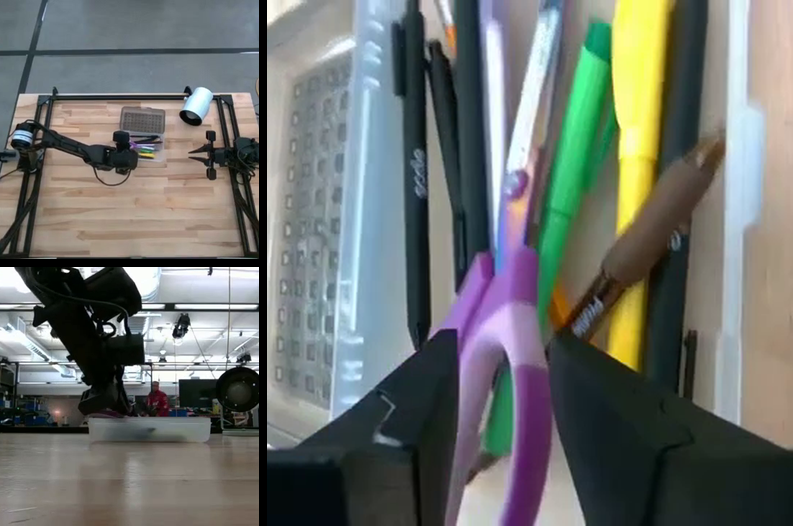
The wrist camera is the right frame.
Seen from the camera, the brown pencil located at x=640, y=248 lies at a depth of 0.132 m.
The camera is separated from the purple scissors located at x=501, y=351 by 0.124 m.
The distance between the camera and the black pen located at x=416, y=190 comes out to 0.181 m.
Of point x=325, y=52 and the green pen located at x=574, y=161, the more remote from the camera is point x=325, y=52.
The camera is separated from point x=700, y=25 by 0.137 m.
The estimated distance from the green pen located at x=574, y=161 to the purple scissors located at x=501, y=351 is 0.062 m.
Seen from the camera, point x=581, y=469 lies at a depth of 0.086 m.
